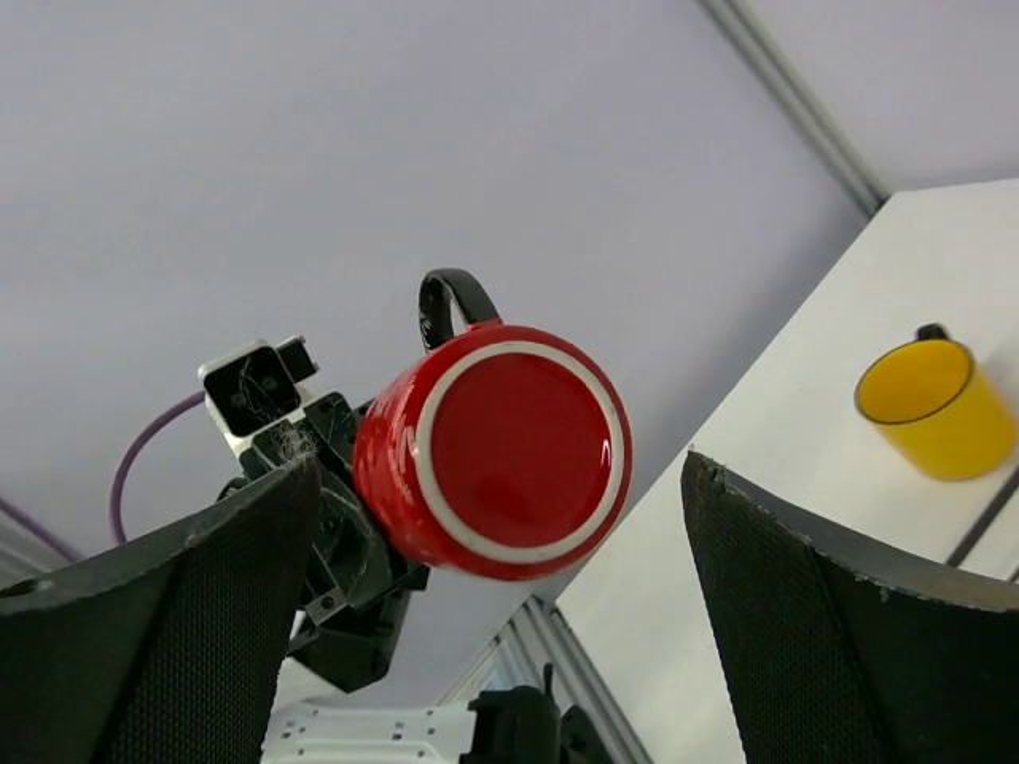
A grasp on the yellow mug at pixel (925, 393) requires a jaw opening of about 82 millimeters.
